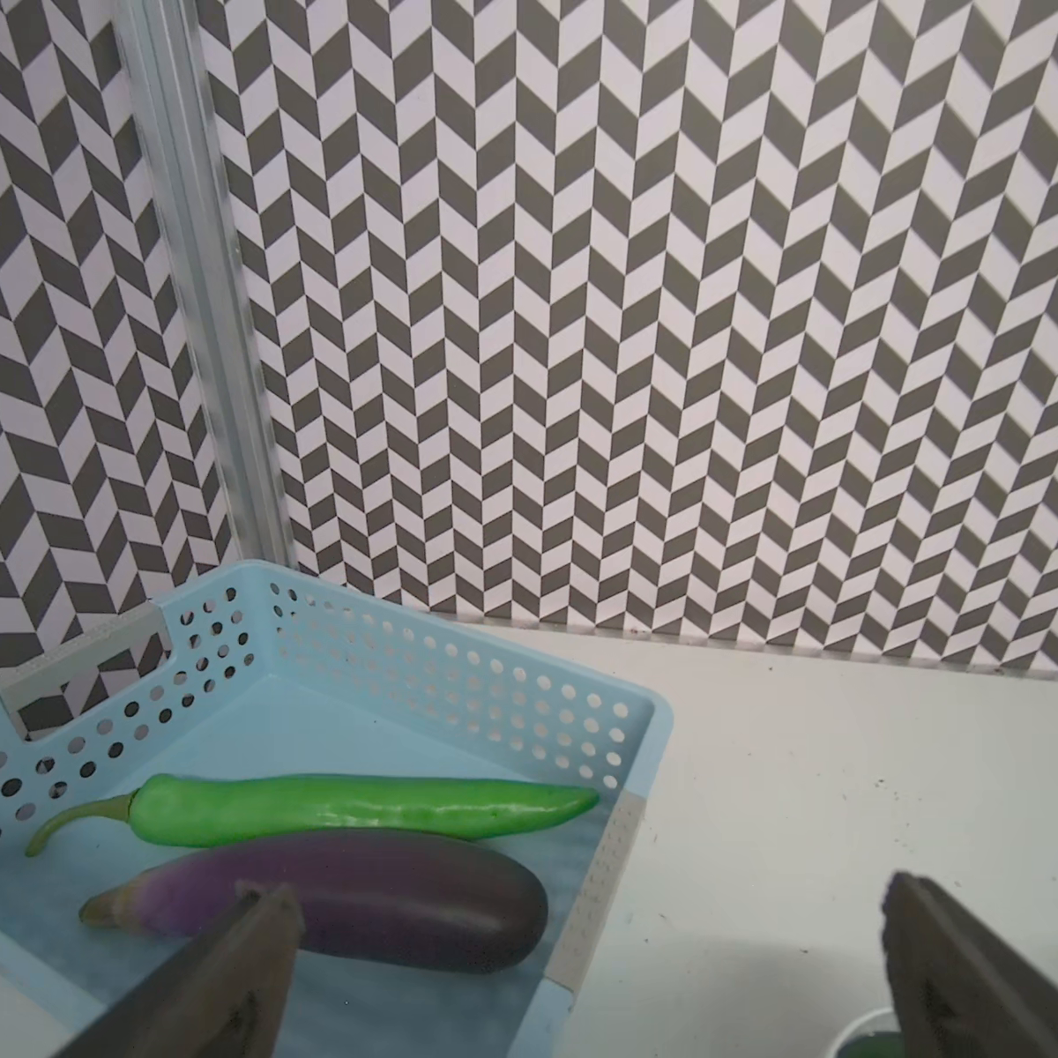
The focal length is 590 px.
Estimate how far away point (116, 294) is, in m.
0.358
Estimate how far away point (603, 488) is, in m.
0.457
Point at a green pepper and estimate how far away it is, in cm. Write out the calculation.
Position in the image: (198, 813)
Edge pixels: (54, 817), (598, 796)
Size in the image = sqrt((598 - 54)**2 + (817 - 796)**2) = 544 px
Real size ~ 27.5 cm
Distance = focal length * real size / size in the image = 590 * 27.5 / 544 = 29.8 cm
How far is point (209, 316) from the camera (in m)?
0.414
